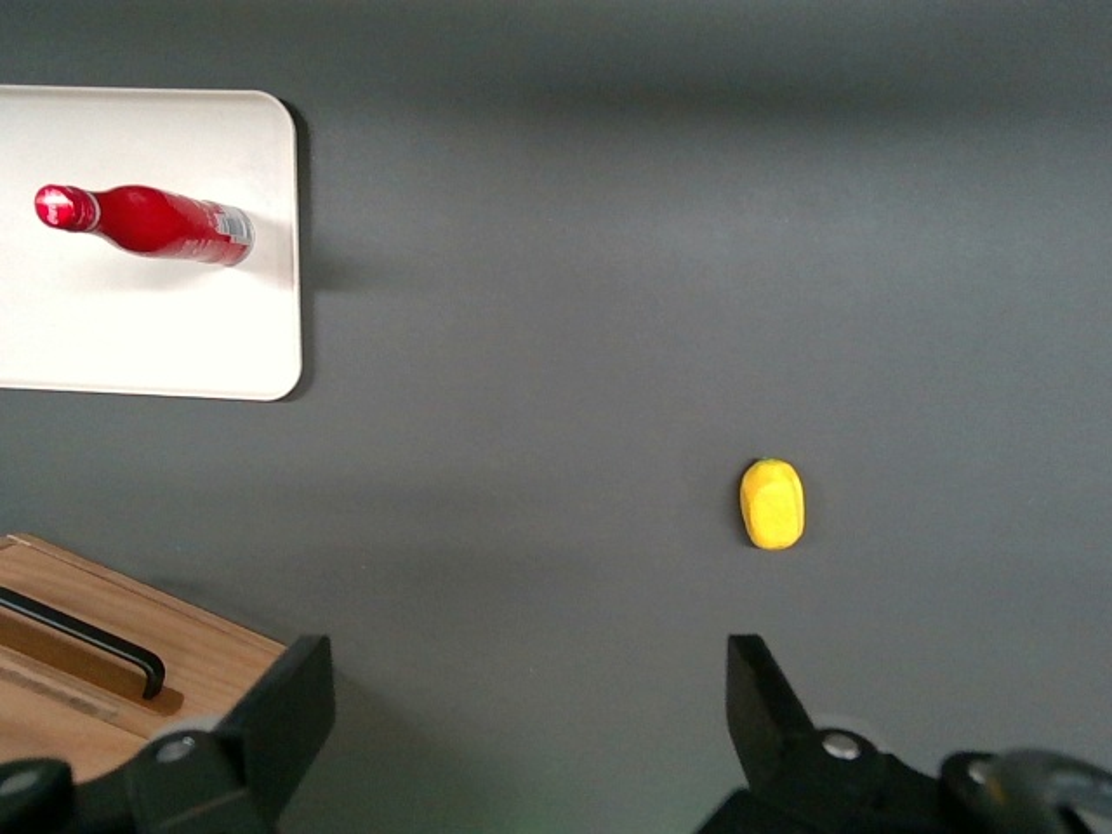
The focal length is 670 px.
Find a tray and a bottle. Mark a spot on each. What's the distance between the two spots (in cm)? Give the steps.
Tray: pixel (98, 317), depth ≈ 61.3 cm
Bottle: pixel (148, 221), depth ≈ 46.8 cm
Gap in the image plane ≈ 14.5 cm
Depth gap = 61.3 - 46.8 = 14.5 cm
Straight-line distance = √(gap in the image plane² + depth gap²) = √(14.5² + 14.5²) = 20.5 cm
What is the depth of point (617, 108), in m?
0.554
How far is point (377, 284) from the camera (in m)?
0.592
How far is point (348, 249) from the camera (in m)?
0.588
